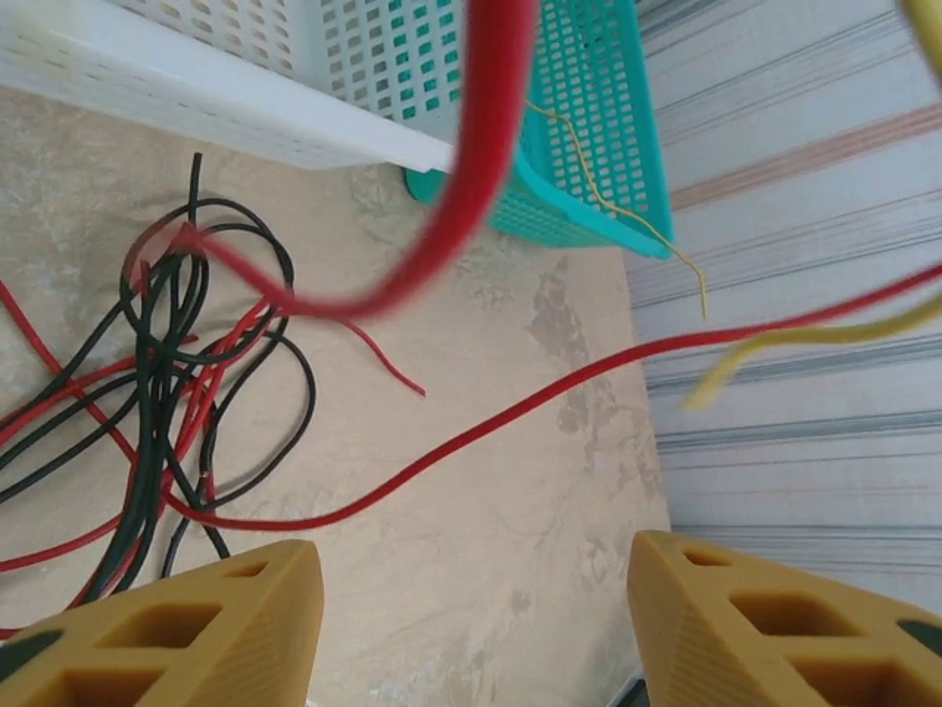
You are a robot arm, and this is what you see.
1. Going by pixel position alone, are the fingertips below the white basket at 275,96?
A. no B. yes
B
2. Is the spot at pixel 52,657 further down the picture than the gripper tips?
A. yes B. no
A
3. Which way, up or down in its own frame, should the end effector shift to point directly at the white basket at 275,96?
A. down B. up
B
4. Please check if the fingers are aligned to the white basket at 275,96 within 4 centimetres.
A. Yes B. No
B
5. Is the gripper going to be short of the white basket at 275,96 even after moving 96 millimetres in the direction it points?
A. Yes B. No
A
